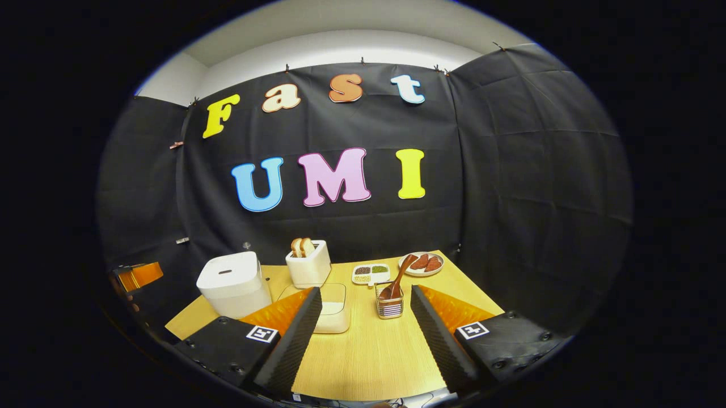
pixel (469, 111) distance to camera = 90.7 cm.
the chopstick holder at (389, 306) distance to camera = 44.3 cm.
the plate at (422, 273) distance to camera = 65.5 cm.
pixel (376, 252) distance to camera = 102.1 cm.
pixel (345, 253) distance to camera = 99.6 cm.
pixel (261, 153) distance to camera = 85.1 cm.
